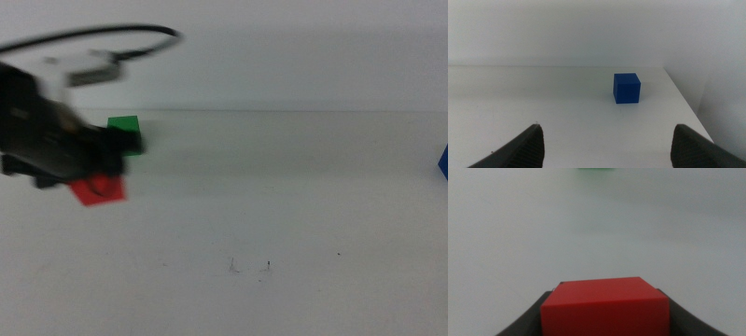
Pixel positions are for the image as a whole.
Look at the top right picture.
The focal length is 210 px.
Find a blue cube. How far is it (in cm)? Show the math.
Position in the image: (626, 88)
Opposite edges: (627, 73), (627, 103)
Apparent span = 103 − 73 = 30 px
Actual span ≈ 6.8 cm
Distance = focal length × actual span / apparent span = 210 × 6.8 / 30 = 47.6 cm
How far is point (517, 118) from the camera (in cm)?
41.5
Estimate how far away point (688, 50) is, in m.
0.635
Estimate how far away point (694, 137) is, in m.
0.098
